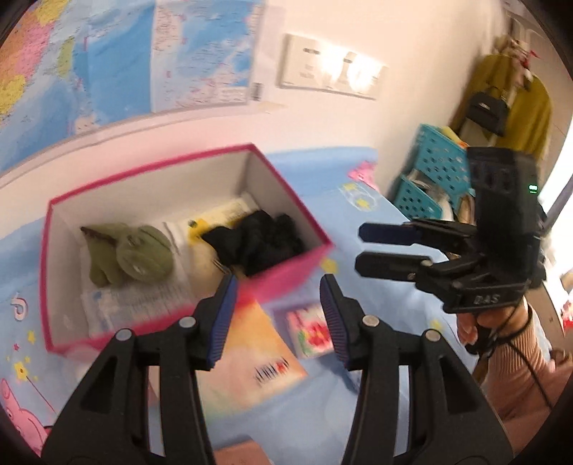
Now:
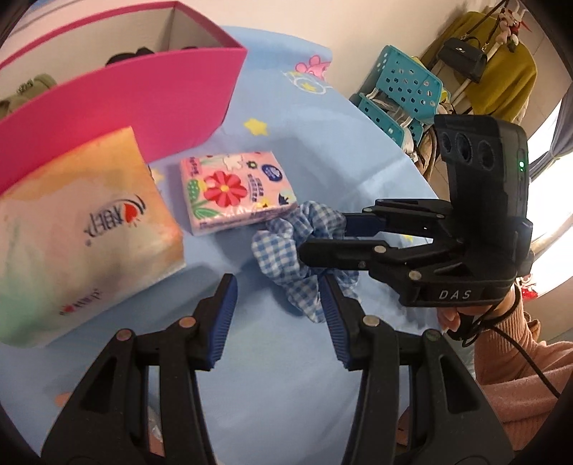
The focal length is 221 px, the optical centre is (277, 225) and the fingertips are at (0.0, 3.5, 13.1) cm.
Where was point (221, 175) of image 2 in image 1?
[317, 325]
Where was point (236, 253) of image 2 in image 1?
[329, 363]
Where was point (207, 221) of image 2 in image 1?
[312, 355]
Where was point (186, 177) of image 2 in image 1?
[294, 328]
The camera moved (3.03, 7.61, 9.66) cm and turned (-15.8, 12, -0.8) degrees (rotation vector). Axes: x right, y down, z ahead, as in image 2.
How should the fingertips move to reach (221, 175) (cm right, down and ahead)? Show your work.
Match in image 1: (317, 325)
Lens distortion: too large to triangulate
Estimated depth ≈ 14.0 cm
Right of the camera ≈ -3.7 cm
Down from the camera ≈ -3.3 cm
Offset = (right, down, depth) - fingertips = (-3.7, -3.3, 14.0) - (0.0, 3.5, 13.1) = (-3.7, -6.8, 0.9) cm
Between the fingers? no
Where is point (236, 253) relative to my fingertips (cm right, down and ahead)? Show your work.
Match in image 1: (329, 363)
Lens distortion: too large to triangulate
Estimated depth ≈ 14.8 cm
Right of the camera = (x - centre x) · depth / focal length = (236 - 277) · 14.8 / 221 = -2.7 cm
Down from the camera = (y - centre y) · depth / focal length = (253 - 225) · 14.8 / 221 = 1.9 cm
Offset = (right, down, depth) - fingertips = (-2.7, 1.9, 14.8) - (0.0, 3.5, 13.1) = (-2.7, -1.6, 1.7) cm
Between the fingers? no
